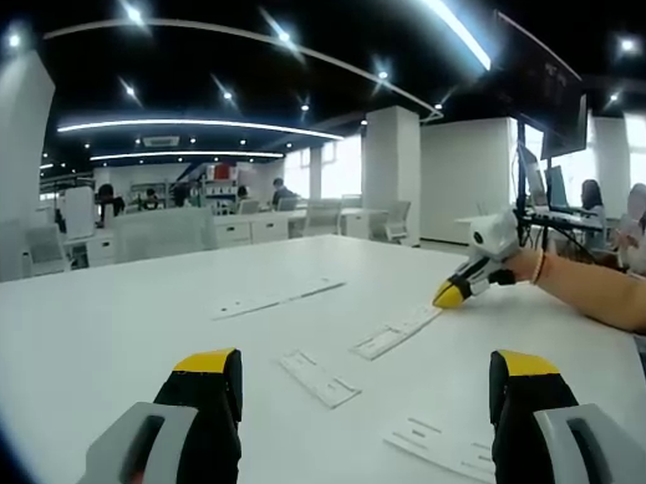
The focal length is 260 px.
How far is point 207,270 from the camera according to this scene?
869 millimetres

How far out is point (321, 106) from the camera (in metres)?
4.663

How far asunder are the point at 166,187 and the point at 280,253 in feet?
18.112

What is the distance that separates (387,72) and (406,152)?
4.753 feet

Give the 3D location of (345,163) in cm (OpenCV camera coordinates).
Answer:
(47.2, -176.0, 574.4)

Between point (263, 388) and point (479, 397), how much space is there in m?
0.239

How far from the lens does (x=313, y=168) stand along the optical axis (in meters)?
6.002

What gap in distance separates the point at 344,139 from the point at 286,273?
5.521 m

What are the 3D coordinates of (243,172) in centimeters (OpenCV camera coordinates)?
(-196.9, -167.6, 608.5)

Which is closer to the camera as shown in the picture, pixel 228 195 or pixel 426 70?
pixel 426 70

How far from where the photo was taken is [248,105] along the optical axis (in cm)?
437.8

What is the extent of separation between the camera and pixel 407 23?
209.2 centimetres

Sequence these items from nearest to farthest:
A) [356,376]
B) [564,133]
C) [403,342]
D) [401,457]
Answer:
[401,457], [356,376], [403,342], [564,133]

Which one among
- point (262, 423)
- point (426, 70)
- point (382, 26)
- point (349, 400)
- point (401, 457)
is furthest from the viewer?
point (426, 70)

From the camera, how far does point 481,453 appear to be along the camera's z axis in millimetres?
134

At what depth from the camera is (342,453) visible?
16.7cm

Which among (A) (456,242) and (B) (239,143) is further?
(B) (239,143)

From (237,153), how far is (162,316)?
6221 mm

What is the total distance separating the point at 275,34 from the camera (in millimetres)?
2318

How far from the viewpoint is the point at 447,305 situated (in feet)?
1.467

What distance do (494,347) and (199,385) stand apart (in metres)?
0.376

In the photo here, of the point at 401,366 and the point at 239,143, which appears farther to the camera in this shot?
the point at 239,143

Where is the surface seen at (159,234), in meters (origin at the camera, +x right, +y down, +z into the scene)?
(-0.758, -0.038, 1.051)
